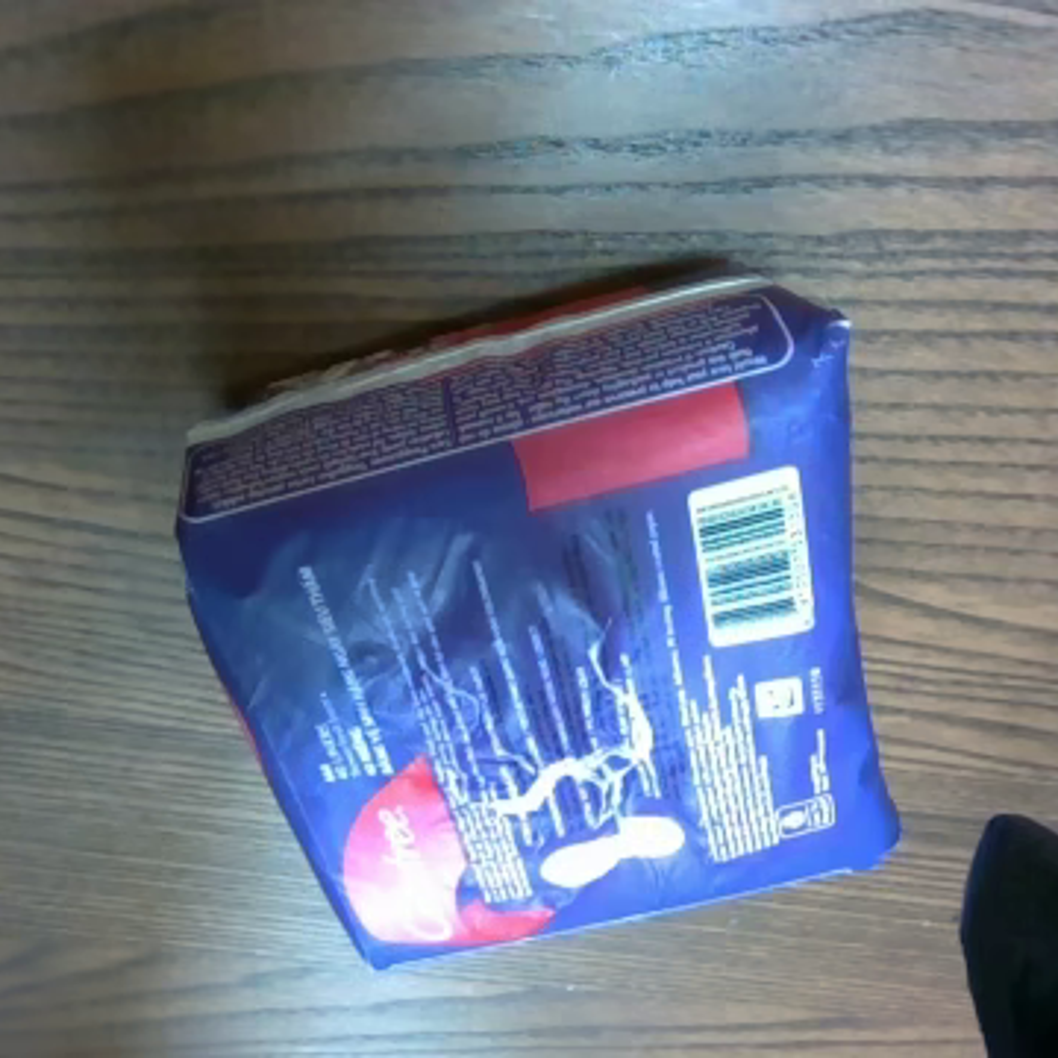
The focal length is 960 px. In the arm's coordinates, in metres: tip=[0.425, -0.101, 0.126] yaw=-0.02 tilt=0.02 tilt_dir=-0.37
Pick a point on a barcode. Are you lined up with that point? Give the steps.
Barcode: pixel (747, 512)
Going straight down, the gripper lands at: (432, 535)
Error right in the picture ≈ 0.053 m
Error up in the picture ≈ 0.005 m
Picture right, in the arm's axes = (cos(yaw), sin(yaw)) = (cos(-0.02), sin(-0.02)) = (1.000, -0.020)
Picture up, in the arm's axes = (-sin(yaw), cos(yaw)) = (0.020, 1.000)
Move = error right · picture right + error up · picture up = 0.053 · (1.000, -0.020) + 0.005 · (0.020, 1.000) = (0.053, 0.004) m
New position = tip + move = (0.425, -0.101) + (0.053, 0.004) = (0.478, -0.097) m
Distance to move = √(0.053² + 0.004²) = 0.053 m
Lined up (within 0.02 m)? 0.053 ≥ 0.02, so no
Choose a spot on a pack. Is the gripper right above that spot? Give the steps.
Pack: pixel (512, 527)
Going straight down, the gripper lands at: (432, 535)
Error right in the picture ≈ 0.014 m
Error up in the picture ≈ 0.002 m
Picture right, in the arm's axes = (cos(yaw), sin(yaw)) = (cos(-0.02), sin(-0.02)) = (1.000, -0.020)
Picture up, in the arm's axes = (-sin(yaw), cos(yaw)) = (0.020, 1.000)
Move = error right · picture right + error up · picture up = 0.014 · (1.000, -0.020) + 0.002 · (0.020, 1.000) = (0.014, 0.002) m
New position = tip + move = (0.425, -0.101) + (0.014, 0.002) = (0.439, -0.099) m
Distance to move = √(0.014² + 0.002²) = 0.014 m
Lined up (within 0.02 m)? 0.014 < 0.02, so yes
